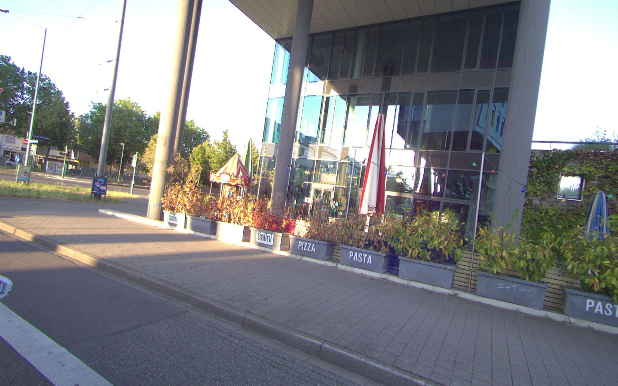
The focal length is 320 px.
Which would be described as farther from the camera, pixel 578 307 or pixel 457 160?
pixel 457 160

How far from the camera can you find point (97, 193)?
16.7 metres

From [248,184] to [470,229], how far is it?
30.7 feet

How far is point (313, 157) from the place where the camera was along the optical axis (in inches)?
687

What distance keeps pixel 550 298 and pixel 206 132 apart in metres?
80.1

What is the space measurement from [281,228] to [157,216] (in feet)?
19.4

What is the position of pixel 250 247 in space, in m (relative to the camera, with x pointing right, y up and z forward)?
(-1.56, -1.14, 8.23)

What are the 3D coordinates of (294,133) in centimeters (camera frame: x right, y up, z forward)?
(-61, 248, 1201)

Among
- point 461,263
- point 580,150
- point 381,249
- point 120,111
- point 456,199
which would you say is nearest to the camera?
point 461,263

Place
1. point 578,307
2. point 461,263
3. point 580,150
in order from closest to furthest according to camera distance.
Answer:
point 578,307 → point 461,263 → point 580,150

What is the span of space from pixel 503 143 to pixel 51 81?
236ft

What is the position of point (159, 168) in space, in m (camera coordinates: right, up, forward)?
(-5.44, 1.16, 11.40)

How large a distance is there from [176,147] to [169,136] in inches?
85.0

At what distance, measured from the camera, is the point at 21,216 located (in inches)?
343

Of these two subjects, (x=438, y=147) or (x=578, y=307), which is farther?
(x=438, y=147)

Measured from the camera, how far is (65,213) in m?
10.6

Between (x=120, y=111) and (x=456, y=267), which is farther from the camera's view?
(x=120, y=111)

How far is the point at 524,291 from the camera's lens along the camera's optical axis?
524 centimetres

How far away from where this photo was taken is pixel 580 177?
52.6ft

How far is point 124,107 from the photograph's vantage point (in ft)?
217

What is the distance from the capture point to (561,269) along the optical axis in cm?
547

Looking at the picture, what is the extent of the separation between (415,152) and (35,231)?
45.2 feet

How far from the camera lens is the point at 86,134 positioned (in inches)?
2386
